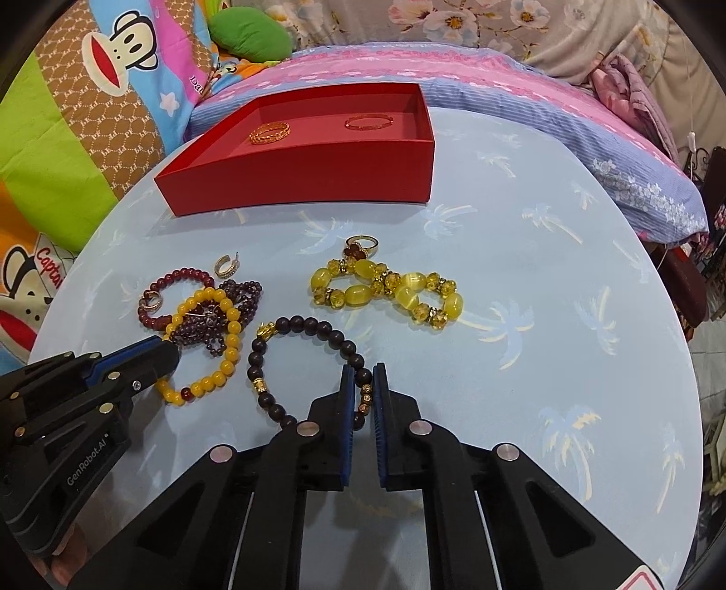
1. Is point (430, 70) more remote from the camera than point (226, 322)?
Yes.
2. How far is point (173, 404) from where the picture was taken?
4.9 in.
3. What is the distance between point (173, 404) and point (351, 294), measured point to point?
4.8 in.
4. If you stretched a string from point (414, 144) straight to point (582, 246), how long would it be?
5.9 in.
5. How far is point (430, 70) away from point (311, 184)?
20.1 in.
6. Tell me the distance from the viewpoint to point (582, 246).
6.6 in.
